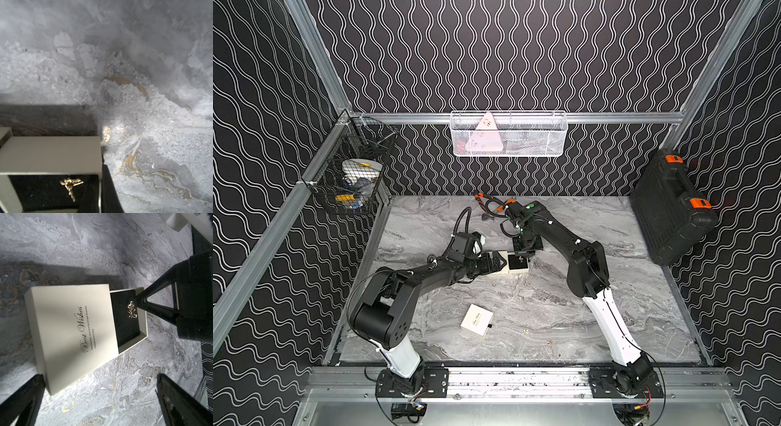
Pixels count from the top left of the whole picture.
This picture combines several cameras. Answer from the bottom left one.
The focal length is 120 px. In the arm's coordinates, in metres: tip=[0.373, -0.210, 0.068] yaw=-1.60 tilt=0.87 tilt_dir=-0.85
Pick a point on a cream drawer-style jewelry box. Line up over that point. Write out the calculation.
Cream drawer-style jewelry box: at (72, 330)
Spot straight below the gripper: (87, 373)
Gap right in the picture ~ -0.015 m
Gap up in the picture ~ 0.038 m
Picture right, in the arm's axes = (cos(yaw), sin(yaw)) = (cos(-1.60), sin(-1.60)) = (-0.029, -1.000)
Picture up, in the arm's axes = (-sin(yaw), cos(yaw)) = (1.000, -0.029)
Move = gap right * picture right + gap up * picture up = -0.015 * (-0.029, -1.000) + 0.038 * (1.000, -0.029) = (0.038, 0.014) m
Target = tip + move = (0.373, -0.210) + (0.038, 0.014) = (0.411, -0.196) m
Length of the move = sqrt(0.038**2 + 0.014**2) = 0.040 m
Already lined up (within 0.02 m)? 0.040 >= 0.02, so no
